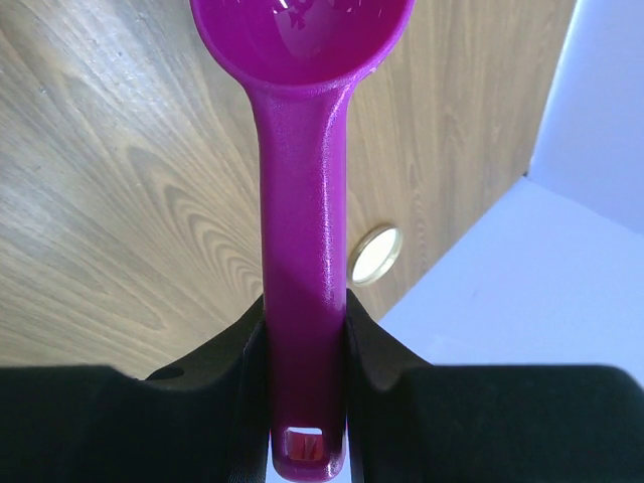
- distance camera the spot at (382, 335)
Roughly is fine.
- 10 centimetres
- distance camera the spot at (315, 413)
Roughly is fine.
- 11 centimetres
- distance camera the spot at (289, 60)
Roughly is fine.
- 9 centimetres
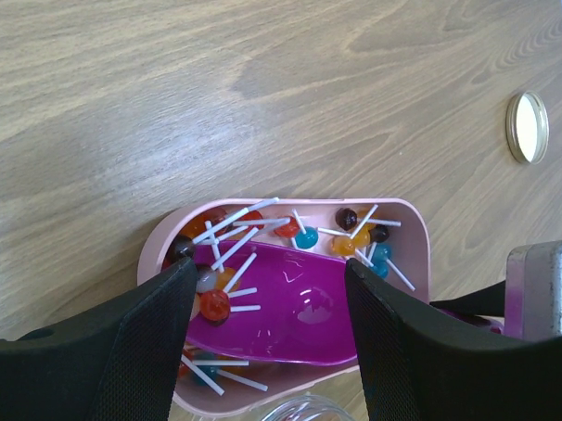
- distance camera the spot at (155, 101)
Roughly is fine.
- 19 centimetres
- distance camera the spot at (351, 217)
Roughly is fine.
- 25 centimetres
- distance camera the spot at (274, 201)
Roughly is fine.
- 20 centimetres
